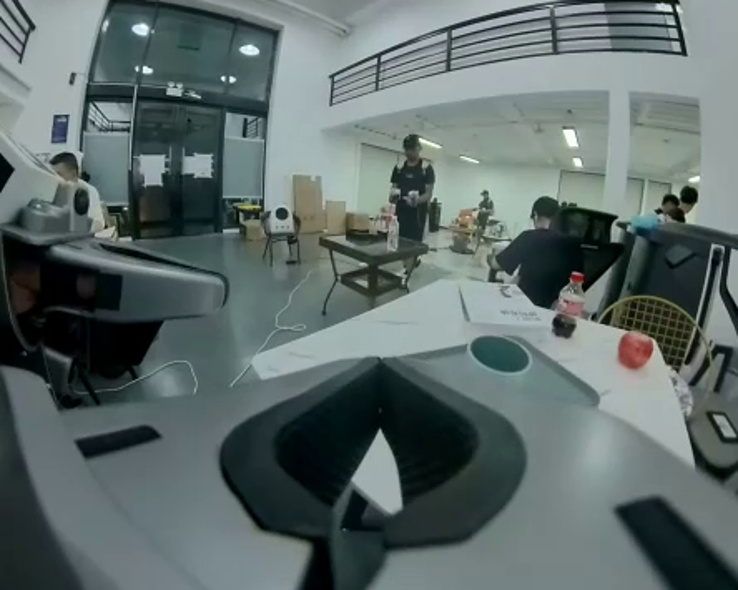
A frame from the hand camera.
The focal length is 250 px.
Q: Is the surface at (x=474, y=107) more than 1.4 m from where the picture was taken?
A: Yes.
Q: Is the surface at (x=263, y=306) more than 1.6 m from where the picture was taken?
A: Yes.
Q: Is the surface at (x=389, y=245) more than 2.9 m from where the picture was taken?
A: No.
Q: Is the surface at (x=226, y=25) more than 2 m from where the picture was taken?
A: Yes.
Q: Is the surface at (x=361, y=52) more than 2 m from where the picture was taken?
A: Yes.
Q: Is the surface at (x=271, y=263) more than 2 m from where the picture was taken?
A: Yes.
